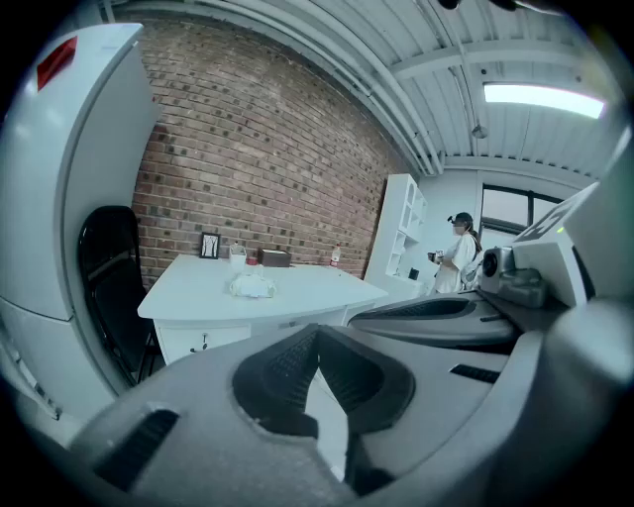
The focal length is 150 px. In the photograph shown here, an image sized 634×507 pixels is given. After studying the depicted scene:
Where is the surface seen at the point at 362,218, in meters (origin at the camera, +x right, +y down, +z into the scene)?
(0.469, -0.355, 1.532)

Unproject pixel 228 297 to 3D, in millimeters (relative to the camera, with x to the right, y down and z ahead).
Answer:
(-314, 162, 467)

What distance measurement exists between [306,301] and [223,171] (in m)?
0.85

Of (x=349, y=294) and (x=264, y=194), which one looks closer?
(x=349, y=294)

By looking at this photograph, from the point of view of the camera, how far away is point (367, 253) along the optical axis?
173.7 centimetres

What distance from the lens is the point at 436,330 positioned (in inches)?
2.36

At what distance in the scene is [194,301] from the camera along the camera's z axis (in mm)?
377

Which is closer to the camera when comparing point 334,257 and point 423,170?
point 334,257

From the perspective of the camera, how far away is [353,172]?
1314 mm

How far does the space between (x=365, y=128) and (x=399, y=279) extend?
1.64m

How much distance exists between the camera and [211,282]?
0.52 meters

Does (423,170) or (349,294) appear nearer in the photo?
(349,294)

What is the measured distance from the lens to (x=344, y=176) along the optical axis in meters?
1.26

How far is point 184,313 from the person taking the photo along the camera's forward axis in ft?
1.03

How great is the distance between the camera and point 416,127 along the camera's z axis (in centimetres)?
132.5

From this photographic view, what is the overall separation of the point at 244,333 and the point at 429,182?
313.2 centimetres

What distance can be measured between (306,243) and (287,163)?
61.0 centimetres

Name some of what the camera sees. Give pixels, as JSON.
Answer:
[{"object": "person", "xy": [460, 253]}]
